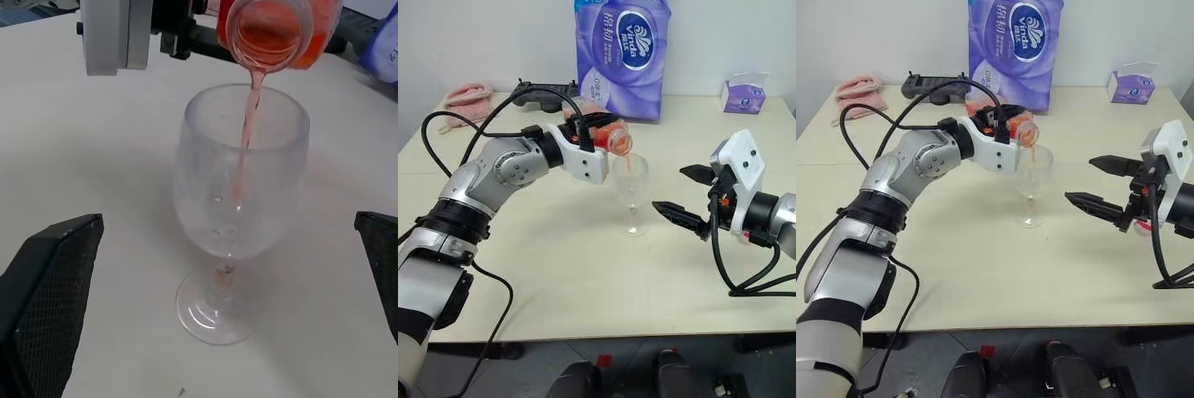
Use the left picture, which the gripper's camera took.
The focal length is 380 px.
Out of the drink @ <245, 128> and the bottle @ <274, 20>, closest to the camera is the bottle.
Out of the surface at <242, 219> and the surface at <187, 377>, closest to the camera is the surface at <242, 219>.
Out of the surface at <72, 325> and the surface at <211, 182>, closest to the camera is the surface at <72, 325>.
Out of the surface at <75, 284> and the surface at <234, 245>, closest to the camera is the surface at <75, 284>.
The depth of the surface at <385, 110> is 50.4 centimeters.
The segment joining the bottle @ <274, 20> and the drink @ <245, 128> has a length of 5.5 centimeters.
The estimated distance from the surface at <72, 325> to the surface at <211, 182> is 11.3 centimeters.
